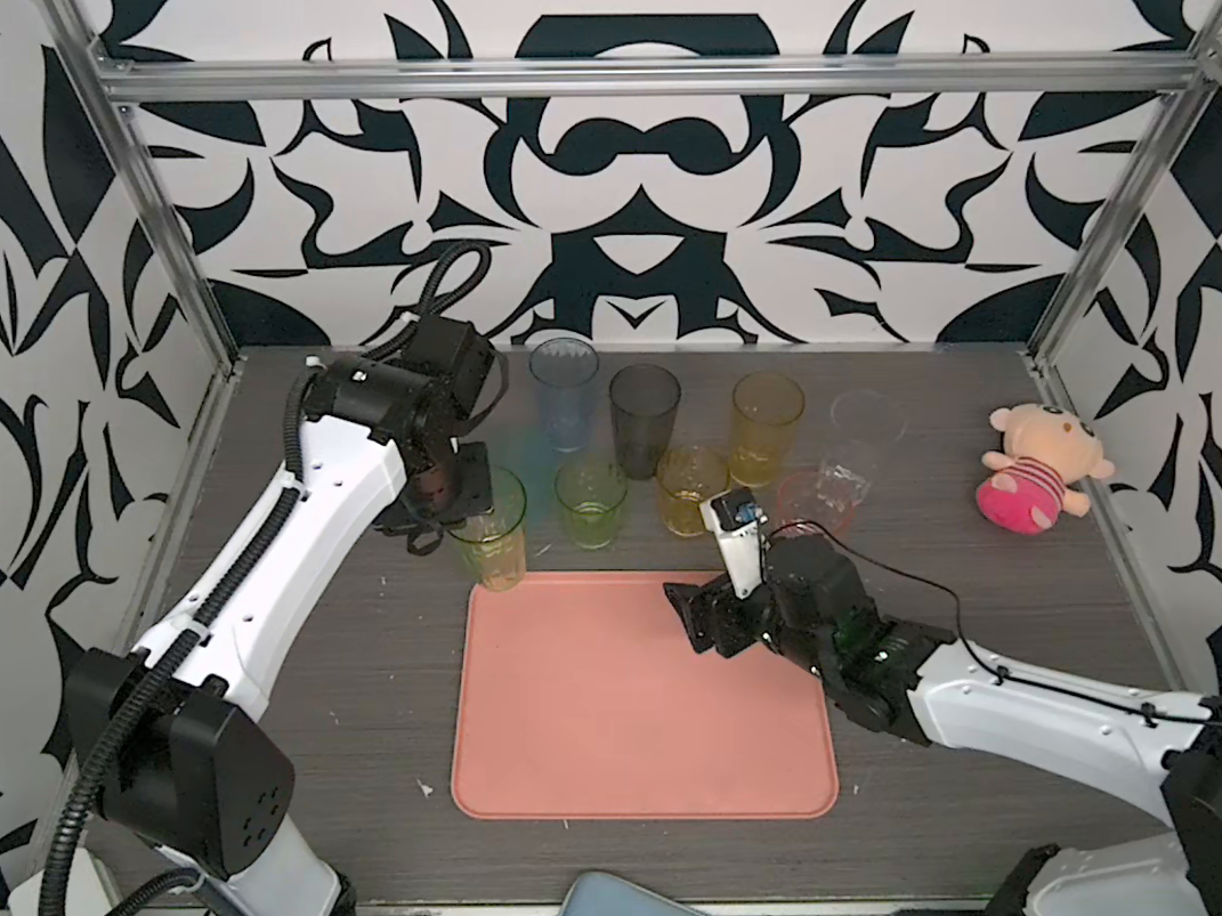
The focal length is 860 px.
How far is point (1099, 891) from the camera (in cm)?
57.6
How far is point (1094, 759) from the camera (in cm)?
50.9
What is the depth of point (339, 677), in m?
0.948
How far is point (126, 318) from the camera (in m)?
1.047
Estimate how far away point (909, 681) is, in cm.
61.2
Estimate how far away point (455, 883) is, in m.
0.804
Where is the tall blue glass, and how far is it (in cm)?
(564, 369), 106.6 cm
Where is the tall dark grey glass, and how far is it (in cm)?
(645, 399), 102.0 cm
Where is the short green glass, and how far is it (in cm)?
(587, 489), 105.1 cm
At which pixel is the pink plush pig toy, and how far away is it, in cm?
(1046, 460), 104.1 cm
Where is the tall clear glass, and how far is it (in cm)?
(863, 424), 98.2 cm
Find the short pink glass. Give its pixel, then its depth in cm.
(808, 503), 103.2 cm
